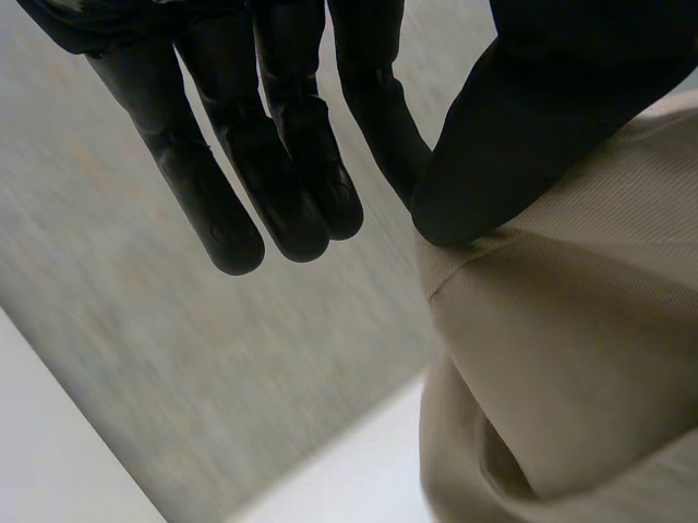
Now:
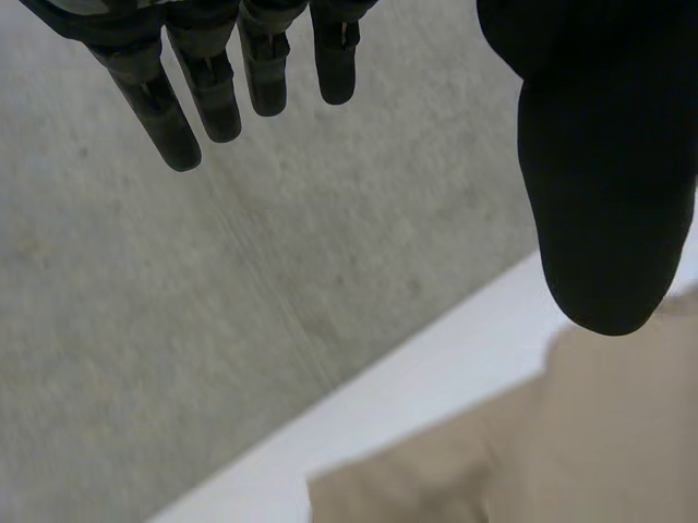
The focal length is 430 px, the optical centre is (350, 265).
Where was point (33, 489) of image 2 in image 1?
[235, 425]
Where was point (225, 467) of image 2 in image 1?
[378, 409]
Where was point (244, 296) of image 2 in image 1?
[382, 262]
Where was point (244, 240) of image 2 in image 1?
[378, 213]
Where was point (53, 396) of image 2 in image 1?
[242, 352]
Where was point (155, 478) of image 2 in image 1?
[323, 418]
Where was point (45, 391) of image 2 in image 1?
[235, 349]
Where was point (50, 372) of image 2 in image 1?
[237, 333]
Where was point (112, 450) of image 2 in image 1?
[289, 395]
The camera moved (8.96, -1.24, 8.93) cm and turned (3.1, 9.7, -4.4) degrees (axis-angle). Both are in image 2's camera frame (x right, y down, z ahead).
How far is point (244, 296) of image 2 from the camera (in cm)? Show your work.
Same point in image 1: (382, 262)
Lens distortion: small
With the camera's turn undone = (382, 262) rotated by (-3.1, -9.7, 4.4) degrees = (308, 285)
Shift in x = 308 − 244 = 64 px
Pixels from centre = 308 − 350 = -42 px
Depth = (focal length × move right − pixels from centre × move ahead) ÷ shift = (430 × 8.96 − (-42) × 8.93) ÷ 64 = (3852.8 − (-375.06)) ÷ 64 = 4227.86 ÷ 64 = 66.1 cm
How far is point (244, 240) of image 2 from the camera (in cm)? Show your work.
Same point in image 1: (378, 213)
Lens distortion: small
With the camera's turn undone = (378, 213) rotated by (-3.1, -9.7, 4.4) degrees = (308, 236)
Shift in x = 308 − 244 = 64 px
Pixels from centre = 308 − 350 = -42 px
Depth = (focal length × move right − pixels from centre × move ahead) ÷ shift = (430 × 8.96 − (-42) × 8.93) ÷ 64 = (3852.8 − (-375.06)) ÷ 64 = 4227.86 ÷ 64 = 66.1 cm
